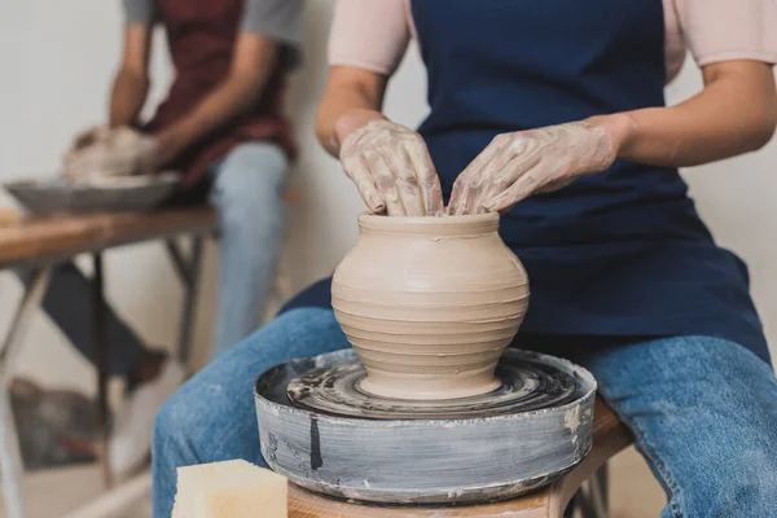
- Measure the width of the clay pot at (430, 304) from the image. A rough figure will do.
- 0.2 m.
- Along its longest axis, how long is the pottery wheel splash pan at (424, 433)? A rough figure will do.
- 0.3 m.
